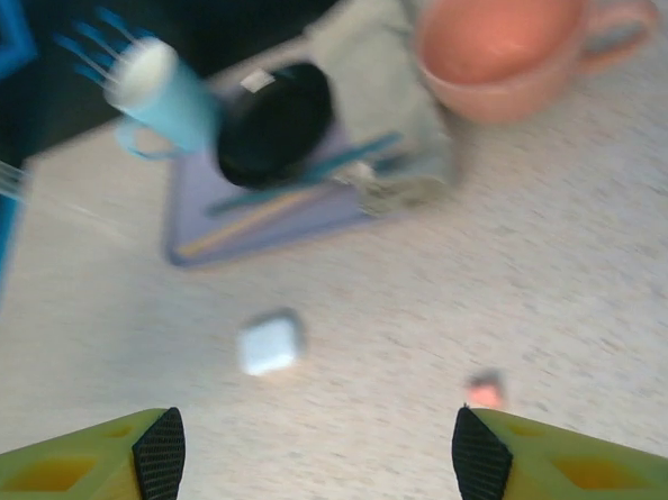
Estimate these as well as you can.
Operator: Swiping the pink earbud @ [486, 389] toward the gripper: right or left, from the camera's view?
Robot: left
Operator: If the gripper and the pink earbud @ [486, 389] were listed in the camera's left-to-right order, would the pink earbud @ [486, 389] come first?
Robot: no
